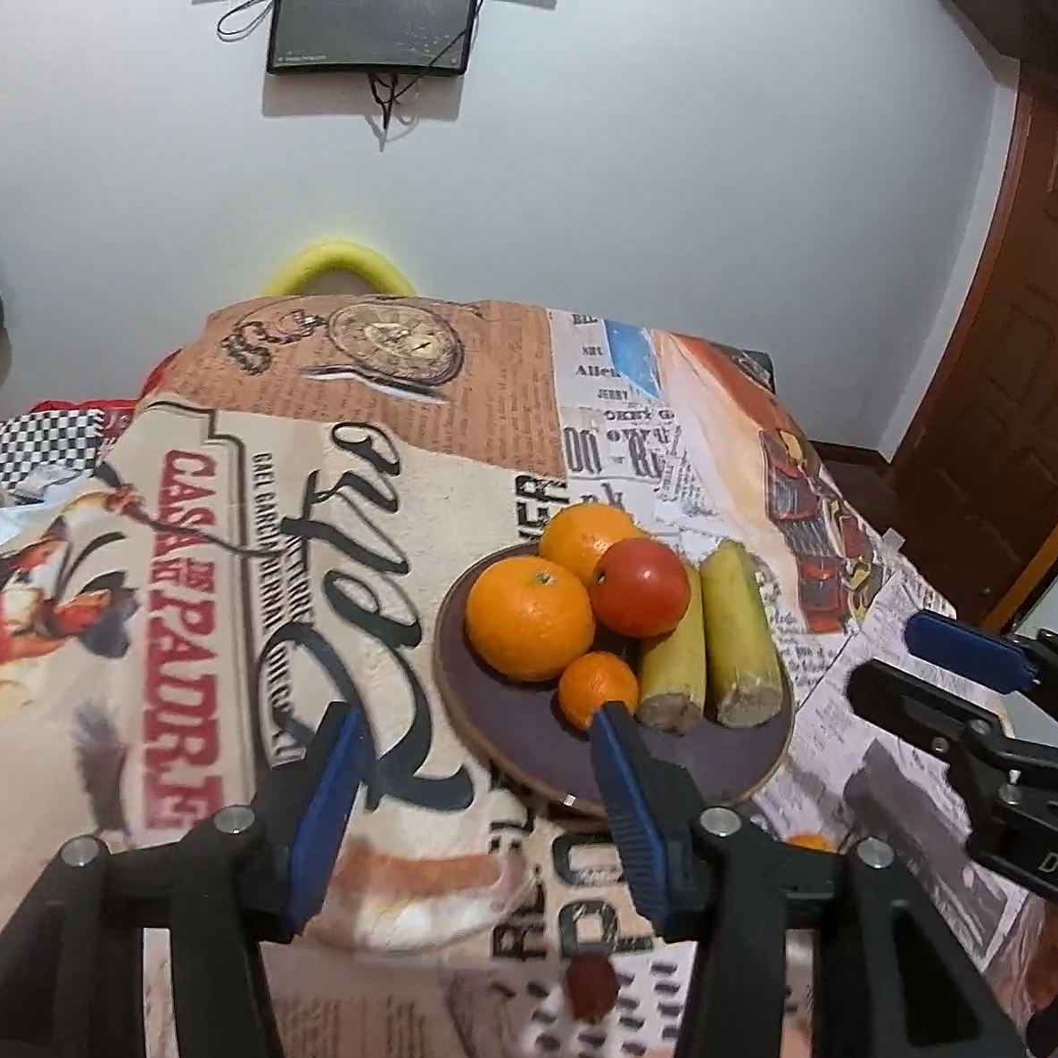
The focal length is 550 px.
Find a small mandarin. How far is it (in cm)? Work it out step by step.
Position in the image: (595, 687)
Edge pixels: (557, 704), (633, 672)
Size in the image = √((633 - 557)² + (704 - 672)²) = 82 px
Actual size ≈ 3.7 cm
Distance from the camera = focal length · actual size / size in the image = 550 · 3.7 / 82 = 24.8 cm
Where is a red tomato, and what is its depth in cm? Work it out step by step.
Position in the image: (641, 587)
Edge pixels: (621, 635), (659, 542)
Size in the image = √((659 - 621)² + (635 - 542)²) = 100 px
Actual size ≈ 4.6 cm
Distance from the camera = focal length · actual size / size in the image = 550 · 4.6 / 100 = 25.3 cm
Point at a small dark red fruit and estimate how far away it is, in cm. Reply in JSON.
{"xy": [590, 981], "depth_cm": 15.8}
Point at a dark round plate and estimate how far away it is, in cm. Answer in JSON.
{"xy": [533, 740], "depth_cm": 23.1}
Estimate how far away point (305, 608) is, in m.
0.263
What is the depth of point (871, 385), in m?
1.574
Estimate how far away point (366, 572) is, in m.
0.295
